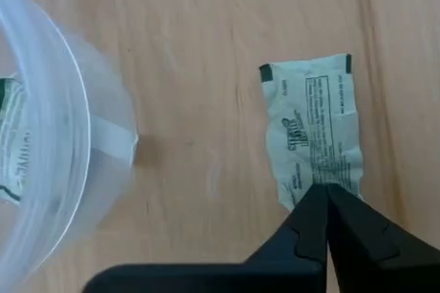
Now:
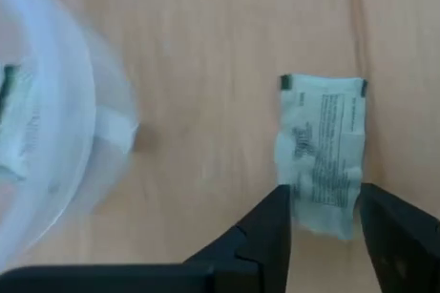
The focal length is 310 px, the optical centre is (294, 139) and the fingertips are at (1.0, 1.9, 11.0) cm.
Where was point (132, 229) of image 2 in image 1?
[139, 244]
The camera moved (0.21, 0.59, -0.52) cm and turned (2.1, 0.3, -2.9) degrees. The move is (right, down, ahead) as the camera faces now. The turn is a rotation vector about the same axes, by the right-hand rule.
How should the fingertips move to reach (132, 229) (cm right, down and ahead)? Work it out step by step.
Same point in image 1: (139, 244)
Lens distortion: small
Without the rotation = (139, 244) rotated by (-2.1, -0.3, 2.9) degrees = (129, 249)
Parallax in y = 249 - 229 = 20 px
Pixels from centre = 249 - 139 = 110 px
Depth = (focal length * move down - pixels from centre * move ahead) / parallax = (310 * 0.59 - 110 * (-0.52)) / 20 = (182.9 - (-57.2)) / 20 = 240.1 / 20 = 12.0 cm
Right of the camera = (x - centre x) * depth / focal length = (132 - 294) * 12.0 / 310 = -6.3 cm
Down from the camera = (y - centre y) * depth / focal length = (229 - 139) * 12.0 / 310 = 3.5 cm
From the fingertips = (right, down, depth) - fingertips = (-6.3, 3.5, 12.0) - (1.0, 1.9, 11.0) = (-7.3, 1.6, 1.0) cm
Between the fingers? no
